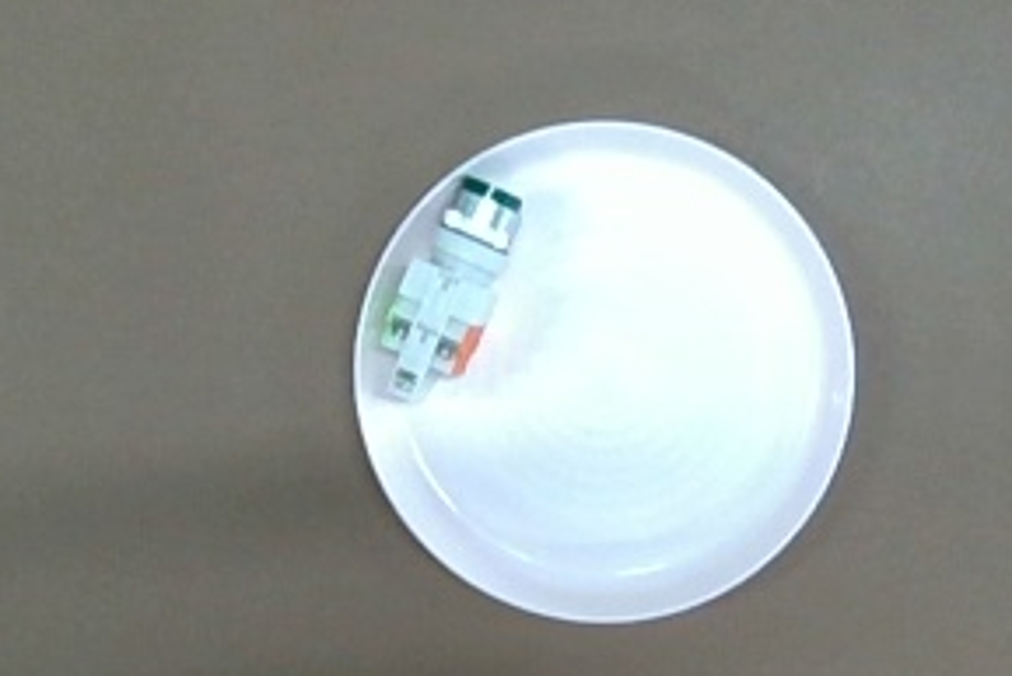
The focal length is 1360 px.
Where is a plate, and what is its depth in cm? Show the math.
Position in the image: (639, 436)
Opposite edges: (355, 373), (852, 373)
Size in pixels = 852 − 355 = 497 px
Physical size ≈ 18.4 cm
Distance from the camera = focal length × physical size / size in pixels = 1360 × 18.4 / 497 = 50.4 cm
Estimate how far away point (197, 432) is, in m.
0.52
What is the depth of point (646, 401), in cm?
51.5
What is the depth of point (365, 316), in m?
0.50
